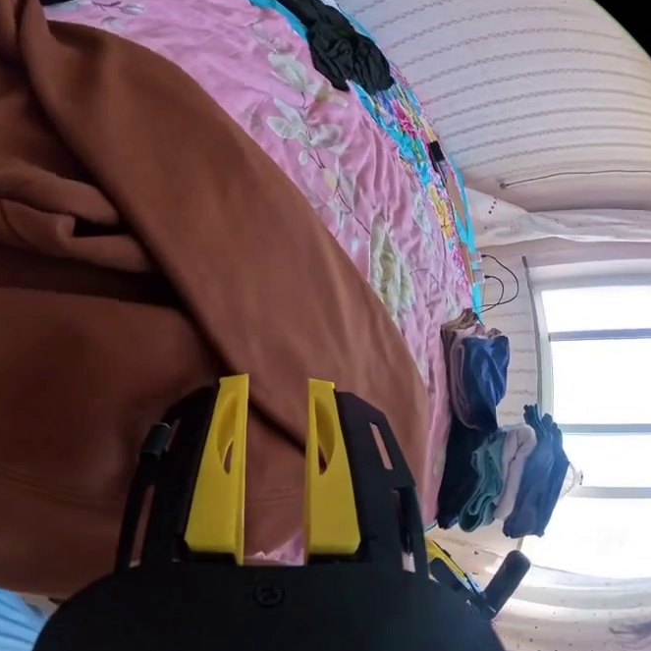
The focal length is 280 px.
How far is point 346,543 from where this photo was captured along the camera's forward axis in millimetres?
54

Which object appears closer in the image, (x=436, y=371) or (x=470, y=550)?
(x=436, y=371)

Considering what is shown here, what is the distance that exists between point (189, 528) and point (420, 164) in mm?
1018

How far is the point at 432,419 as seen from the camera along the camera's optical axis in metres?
0.526

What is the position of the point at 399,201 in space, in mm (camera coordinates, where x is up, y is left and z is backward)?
(251, -152, -533)

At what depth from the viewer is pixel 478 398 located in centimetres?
63.8

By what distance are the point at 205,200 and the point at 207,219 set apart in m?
0.014

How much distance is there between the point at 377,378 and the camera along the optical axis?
0.331m

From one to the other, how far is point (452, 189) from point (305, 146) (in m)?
1.243

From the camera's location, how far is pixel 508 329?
5.746 feet

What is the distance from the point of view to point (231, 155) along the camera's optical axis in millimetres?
180

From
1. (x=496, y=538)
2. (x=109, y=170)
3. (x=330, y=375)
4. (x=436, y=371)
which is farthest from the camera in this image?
(x=496, y=538)

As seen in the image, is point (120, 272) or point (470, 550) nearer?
point (120, 272)

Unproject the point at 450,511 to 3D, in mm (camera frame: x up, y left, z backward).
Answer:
(-466, -352, -588)

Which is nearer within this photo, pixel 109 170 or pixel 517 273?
pixel 109 170

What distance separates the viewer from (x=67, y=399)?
0.322 feet

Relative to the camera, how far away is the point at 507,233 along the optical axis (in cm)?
182.1

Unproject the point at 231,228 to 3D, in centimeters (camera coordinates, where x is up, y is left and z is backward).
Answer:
(6.9, 6.3, -18.1)

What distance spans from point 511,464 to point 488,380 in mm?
230

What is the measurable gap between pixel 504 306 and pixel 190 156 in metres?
2.176

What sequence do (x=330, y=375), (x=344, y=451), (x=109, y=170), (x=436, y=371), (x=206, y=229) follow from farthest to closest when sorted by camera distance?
(x=436, y=371) > (x=330, y=375) > (x=206, y=229) > (x=109, y=170) > (x=344, y=451)

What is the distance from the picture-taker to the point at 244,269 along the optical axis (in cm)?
18.7

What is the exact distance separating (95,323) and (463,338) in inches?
29.40
